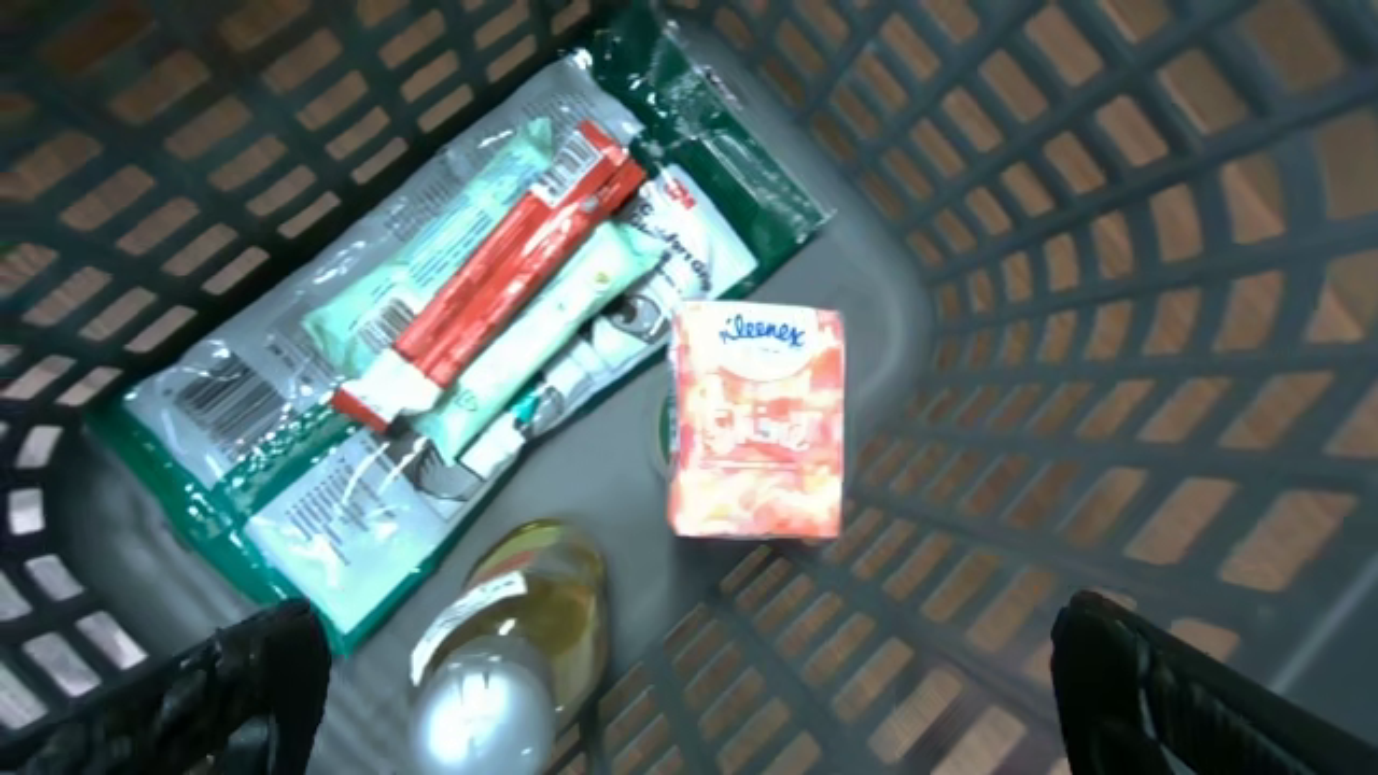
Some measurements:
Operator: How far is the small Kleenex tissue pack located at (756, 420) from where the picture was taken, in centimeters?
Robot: 21.4
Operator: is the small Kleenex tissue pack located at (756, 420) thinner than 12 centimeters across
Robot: yes
